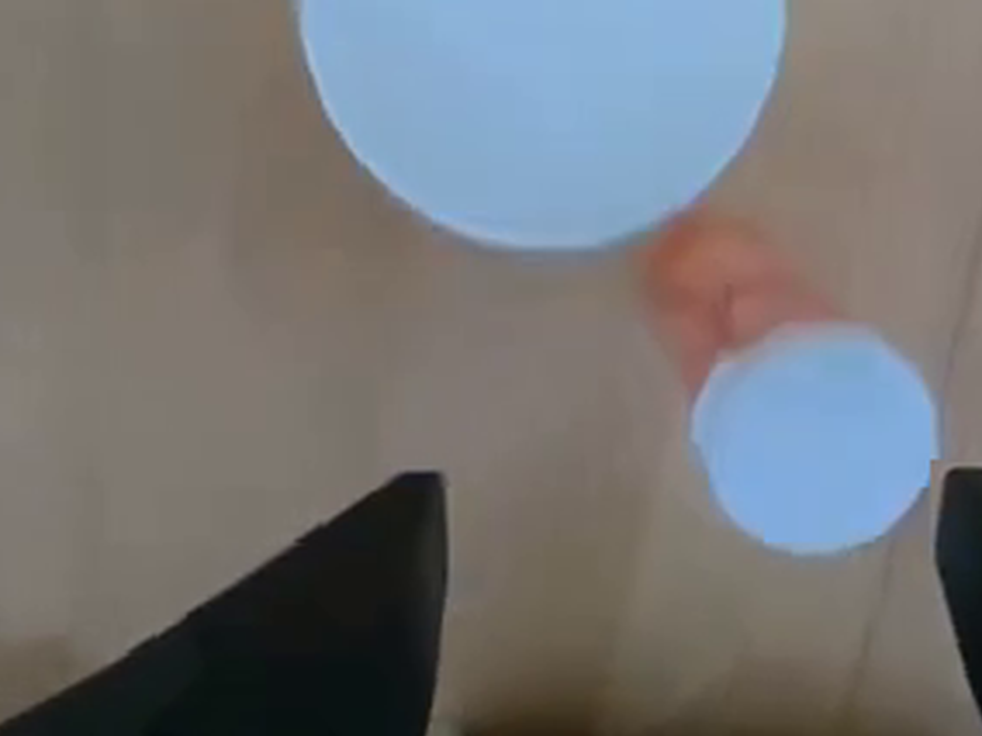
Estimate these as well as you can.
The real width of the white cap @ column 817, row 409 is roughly 2.5 centimeters.
